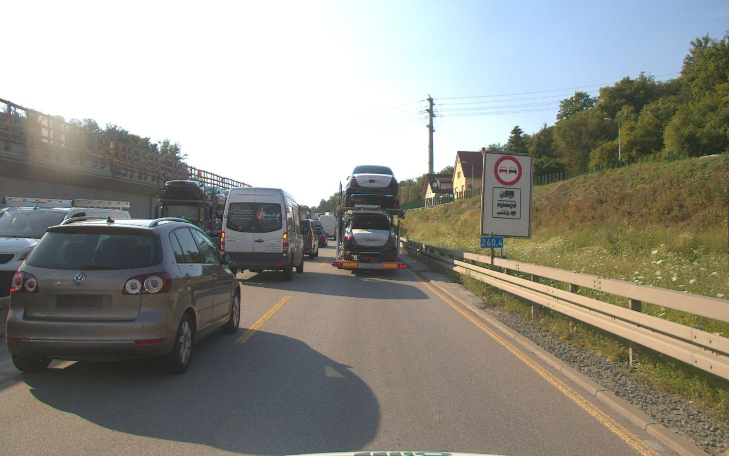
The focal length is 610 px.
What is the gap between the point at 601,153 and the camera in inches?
2765

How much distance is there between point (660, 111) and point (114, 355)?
72451mm

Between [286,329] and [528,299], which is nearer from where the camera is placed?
[286,329]

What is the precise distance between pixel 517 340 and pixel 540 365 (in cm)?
162

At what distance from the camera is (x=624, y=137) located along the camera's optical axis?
68.9m

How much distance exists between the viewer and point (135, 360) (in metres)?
5.43

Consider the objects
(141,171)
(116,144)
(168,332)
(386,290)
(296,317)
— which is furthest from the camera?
(141,171)

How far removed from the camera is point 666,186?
119 ft

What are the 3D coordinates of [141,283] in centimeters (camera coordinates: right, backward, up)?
(-208, -557, -51)

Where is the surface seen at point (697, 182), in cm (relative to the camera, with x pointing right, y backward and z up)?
(1747, -3276, 210)

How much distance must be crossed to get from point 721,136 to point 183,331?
5998cm

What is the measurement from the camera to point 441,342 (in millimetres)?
8493

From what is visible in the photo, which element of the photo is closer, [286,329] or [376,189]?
[286,329]

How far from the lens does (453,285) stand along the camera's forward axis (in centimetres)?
1732

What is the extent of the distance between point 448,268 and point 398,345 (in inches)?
451

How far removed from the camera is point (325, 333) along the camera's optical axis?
9.16 meters

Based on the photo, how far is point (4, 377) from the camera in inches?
229

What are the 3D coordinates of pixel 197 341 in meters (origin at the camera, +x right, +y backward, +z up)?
(-1.98, -6.99, -1.27)

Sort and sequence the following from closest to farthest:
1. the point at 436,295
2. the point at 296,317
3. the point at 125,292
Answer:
the point at 125,292 < the point at 296,317 < the point at 436,295

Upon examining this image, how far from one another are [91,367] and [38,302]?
74 cm

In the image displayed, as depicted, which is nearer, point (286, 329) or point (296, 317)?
point (286, 329)

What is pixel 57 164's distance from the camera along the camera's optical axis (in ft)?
103

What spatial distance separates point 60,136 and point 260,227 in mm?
25583
